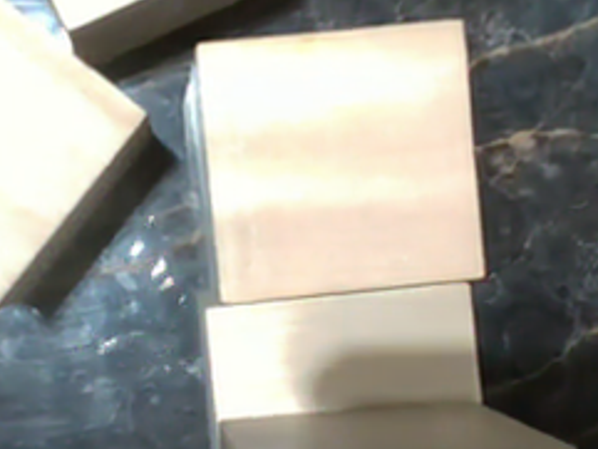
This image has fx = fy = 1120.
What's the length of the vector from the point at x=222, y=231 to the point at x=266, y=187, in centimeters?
~1.5 cm
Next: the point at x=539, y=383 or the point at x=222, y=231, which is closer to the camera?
the point at x=222, y=231
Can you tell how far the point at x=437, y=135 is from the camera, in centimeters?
~27.4 cm
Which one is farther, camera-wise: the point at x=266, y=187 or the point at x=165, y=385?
the point at x=165, y=385
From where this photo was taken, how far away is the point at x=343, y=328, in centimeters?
~27.4 cm
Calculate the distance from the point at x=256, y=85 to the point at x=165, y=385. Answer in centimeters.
~10.4 cm
